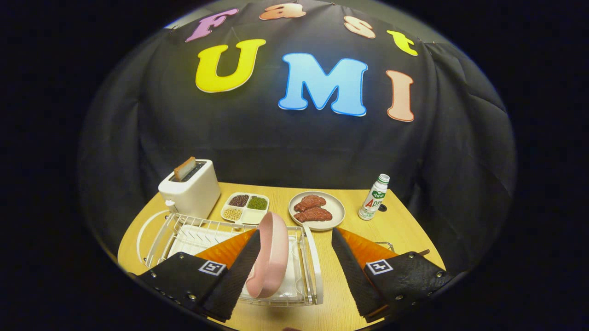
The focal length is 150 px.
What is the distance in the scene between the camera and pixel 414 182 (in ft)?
2.382

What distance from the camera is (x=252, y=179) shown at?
0.657 meters

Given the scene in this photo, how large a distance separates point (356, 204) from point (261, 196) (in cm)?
39.4

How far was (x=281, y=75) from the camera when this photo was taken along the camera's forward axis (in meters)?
0.457

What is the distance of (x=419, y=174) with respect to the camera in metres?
0.692

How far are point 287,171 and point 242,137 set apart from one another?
0.254 m

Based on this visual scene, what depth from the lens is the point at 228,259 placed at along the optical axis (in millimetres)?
83

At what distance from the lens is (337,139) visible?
1.937 feet

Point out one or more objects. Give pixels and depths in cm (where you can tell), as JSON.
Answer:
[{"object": "toaster", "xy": [191, 188], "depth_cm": 34.3}, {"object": "pink plate", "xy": [271, 257]}, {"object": "small bottle", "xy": [374, 197], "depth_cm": 43.8}, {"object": "white wire dish rack", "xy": [184, 230]}]

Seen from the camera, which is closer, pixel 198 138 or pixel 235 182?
pixel 198 138

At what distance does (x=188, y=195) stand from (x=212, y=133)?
33.8 centimetres

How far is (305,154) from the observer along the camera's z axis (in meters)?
0.616

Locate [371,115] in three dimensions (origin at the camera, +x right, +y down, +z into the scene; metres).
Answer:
(0.305, -0.271, 0.540)

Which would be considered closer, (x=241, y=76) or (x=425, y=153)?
(x=241, y=76)

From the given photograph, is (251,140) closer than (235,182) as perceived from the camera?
Yes

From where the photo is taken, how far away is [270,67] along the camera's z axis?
436 mm

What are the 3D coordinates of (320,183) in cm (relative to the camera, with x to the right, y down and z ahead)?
(9.8, 6.2, 68.6)

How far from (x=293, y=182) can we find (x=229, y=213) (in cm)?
32.4
